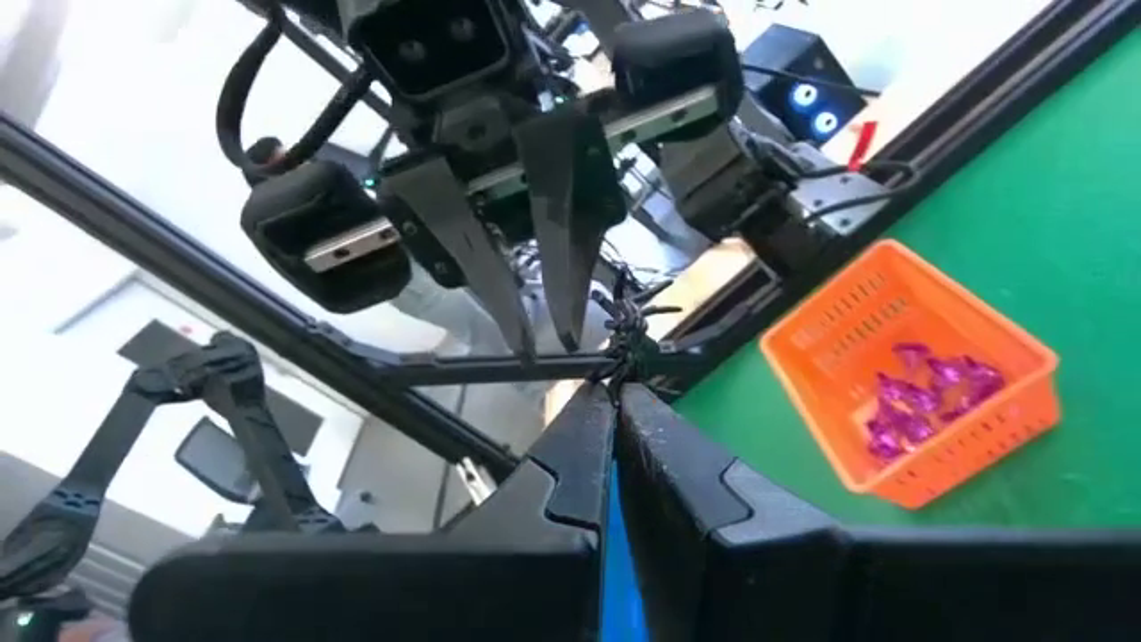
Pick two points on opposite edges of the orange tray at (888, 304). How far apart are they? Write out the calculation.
Physical span: about 15.2 cm
Opposite edges: (850, 263), (981, 470)
Span in pixels = sqrt((981 - 850)^2 + (470 - 263)^2) = 245 px
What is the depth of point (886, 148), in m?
0.508
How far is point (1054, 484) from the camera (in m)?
0.285
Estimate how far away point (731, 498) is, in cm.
6.5
